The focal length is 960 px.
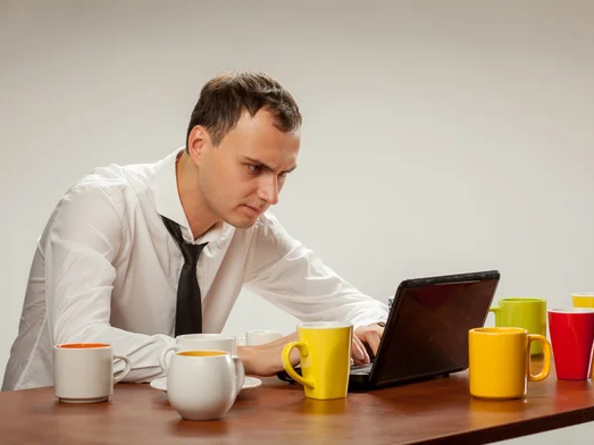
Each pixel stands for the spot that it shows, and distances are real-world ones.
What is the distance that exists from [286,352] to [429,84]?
9.17ft

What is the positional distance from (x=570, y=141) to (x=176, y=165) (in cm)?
237

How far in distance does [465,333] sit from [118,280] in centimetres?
86

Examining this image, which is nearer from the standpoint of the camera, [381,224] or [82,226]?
[82,226]

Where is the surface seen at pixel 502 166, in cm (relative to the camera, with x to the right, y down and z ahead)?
(89, -24, 415)

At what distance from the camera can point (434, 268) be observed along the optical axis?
4125 mm

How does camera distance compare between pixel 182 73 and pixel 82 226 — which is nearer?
pixel 82 226

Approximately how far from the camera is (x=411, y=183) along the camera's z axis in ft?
13.5

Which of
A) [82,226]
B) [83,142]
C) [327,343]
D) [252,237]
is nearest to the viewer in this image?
[327,343]

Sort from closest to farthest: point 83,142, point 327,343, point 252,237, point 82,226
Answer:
point 327,343, point 82,226, point 252,237, point 83,142

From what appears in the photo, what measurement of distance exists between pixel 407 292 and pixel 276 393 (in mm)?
270

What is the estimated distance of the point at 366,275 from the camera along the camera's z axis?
4.09 metres

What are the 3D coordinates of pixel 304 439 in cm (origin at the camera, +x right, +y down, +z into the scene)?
(1, 27, 121)

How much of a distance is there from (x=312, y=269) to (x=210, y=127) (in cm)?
53

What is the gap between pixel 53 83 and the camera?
3833 mm

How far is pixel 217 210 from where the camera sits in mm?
2168

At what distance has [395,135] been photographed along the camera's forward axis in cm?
411

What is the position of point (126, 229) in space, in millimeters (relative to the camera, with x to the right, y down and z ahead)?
(-385, 17, 2178)

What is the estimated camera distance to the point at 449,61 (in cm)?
412

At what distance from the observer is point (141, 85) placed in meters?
3.92

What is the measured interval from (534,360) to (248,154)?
0.73m

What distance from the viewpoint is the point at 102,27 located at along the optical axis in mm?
3860

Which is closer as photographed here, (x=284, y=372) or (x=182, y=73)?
(x=284, y=372)
